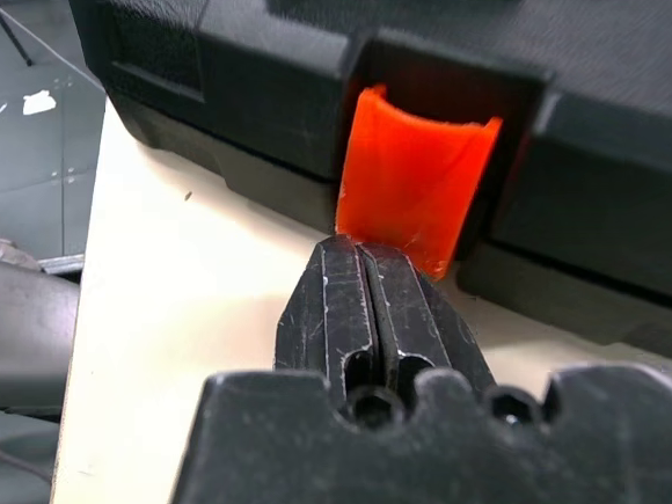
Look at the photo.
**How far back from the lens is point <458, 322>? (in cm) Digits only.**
7.2

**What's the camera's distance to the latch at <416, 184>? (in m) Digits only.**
0.087

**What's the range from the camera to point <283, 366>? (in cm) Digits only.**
6.2

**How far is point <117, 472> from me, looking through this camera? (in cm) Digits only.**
9.9

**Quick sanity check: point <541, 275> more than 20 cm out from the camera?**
no

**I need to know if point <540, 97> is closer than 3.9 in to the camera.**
yes

